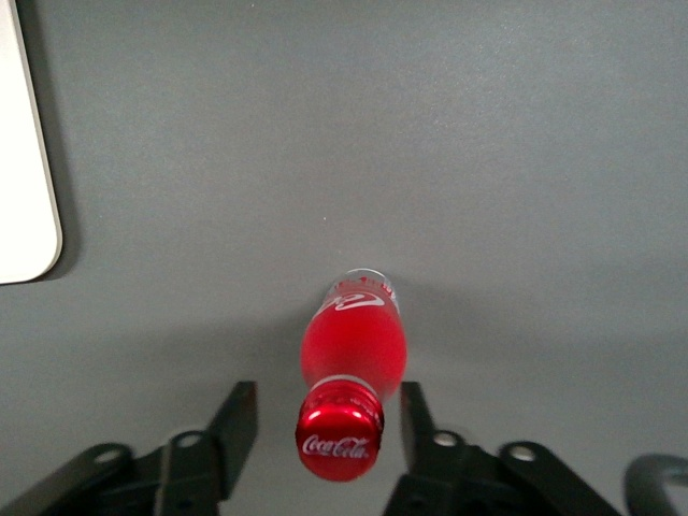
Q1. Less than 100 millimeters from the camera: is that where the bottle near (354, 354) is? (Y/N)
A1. N

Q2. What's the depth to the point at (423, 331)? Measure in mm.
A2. The depth is 304 millimeters.

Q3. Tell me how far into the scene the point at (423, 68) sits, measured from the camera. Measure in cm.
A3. Roughly 28.2 centimeters.

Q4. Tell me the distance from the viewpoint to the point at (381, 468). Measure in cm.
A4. Somewhere near 31.8 centimeters.

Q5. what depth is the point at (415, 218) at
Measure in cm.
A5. Estimated at 29.5 centimeters.

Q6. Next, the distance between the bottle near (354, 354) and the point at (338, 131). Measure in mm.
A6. Approximately 176 millimeters.

